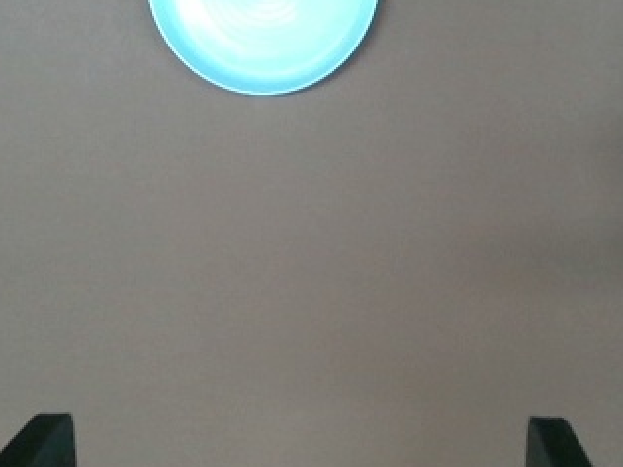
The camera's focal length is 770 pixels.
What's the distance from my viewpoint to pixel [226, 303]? 26.5 inches
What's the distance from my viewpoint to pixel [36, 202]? 26.5 inches
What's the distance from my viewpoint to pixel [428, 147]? 24.4 inches
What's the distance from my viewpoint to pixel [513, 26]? 23.2 inches
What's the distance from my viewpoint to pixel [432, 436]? 26.7 inches
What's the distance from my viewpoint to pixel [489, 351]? 25.7 inches
